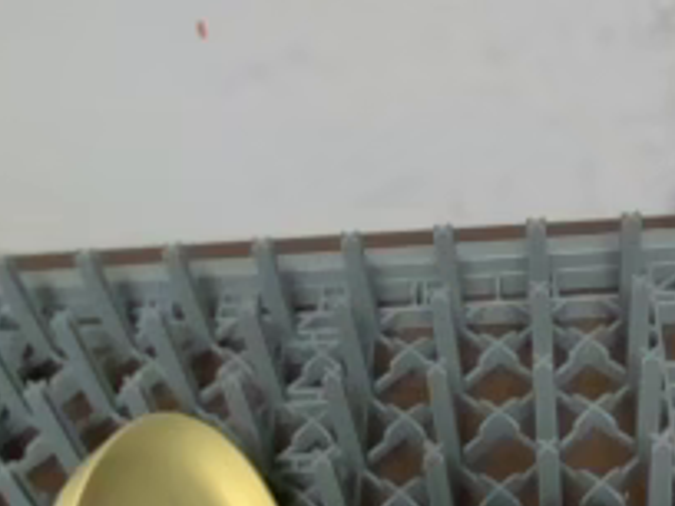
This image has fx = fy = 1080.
From the viewpoint of this photo, the point at (44, 167) is 76 centimetres away.
The camera is separated from the point at (352, 196) by 75 centimetres.
Between the point at (120, 441) and the point at (44, 167), the distance is 39 centimetres.
The point at (574, 494) has a depth from the camera of 55 centimetres.
Of the point at (395, 295) and the point at (120, 441), the camera is farther from the point at (395, 295).
The point at (157, 110) sits 72 centimetres from the camera.
The distance from the point at (352, 196) to the point at (395, 295) is 9 centimetres.
